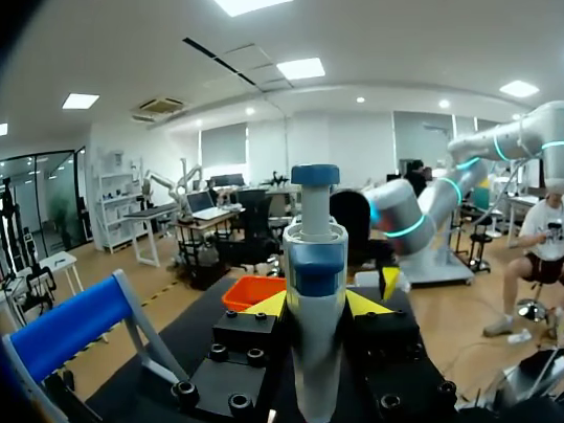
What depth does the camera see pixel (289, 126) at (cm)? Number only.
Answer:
517.8
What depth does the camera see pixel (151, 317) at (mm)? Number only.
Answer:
1636
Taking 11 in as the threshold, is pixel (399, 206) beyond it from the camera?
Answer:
yes
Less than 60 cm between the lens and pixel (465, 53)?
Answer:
no
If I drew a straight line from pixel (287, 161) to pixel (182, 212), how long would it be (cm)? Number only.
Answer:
321.8
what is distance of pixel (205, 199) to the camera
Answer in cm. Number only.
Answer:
246.2
